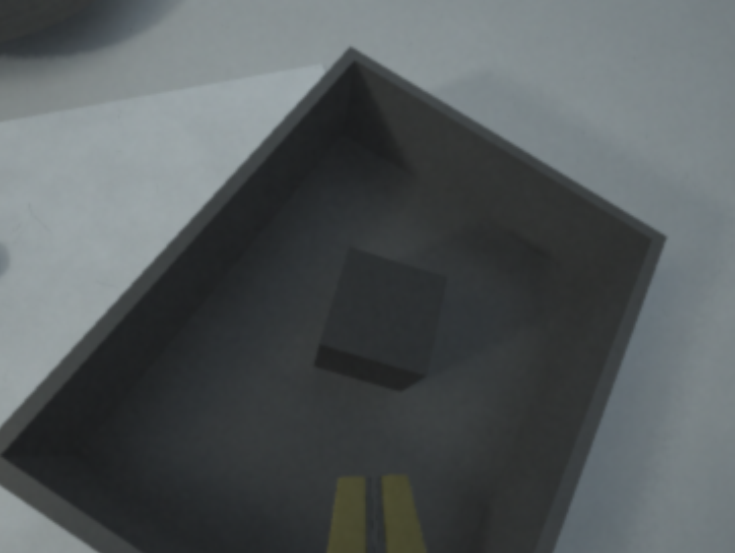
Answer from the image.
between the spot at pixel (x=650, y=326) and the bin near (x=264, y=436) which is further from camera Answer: The spot at pixel (x=650, y=326)
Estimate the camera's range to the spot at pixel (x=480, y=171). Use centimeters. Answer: About 25.1 cm
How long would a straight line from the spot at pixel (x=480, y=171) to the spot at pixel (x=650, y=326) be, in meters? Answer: About 0.148 m
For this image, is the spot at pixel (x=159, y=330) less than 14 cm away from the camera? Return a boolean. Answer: False
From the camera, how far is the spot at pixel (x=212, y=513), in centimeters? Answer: About 19.3 cm
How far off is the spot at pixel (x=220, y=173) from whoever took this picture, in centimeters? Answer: About 26.6 cm
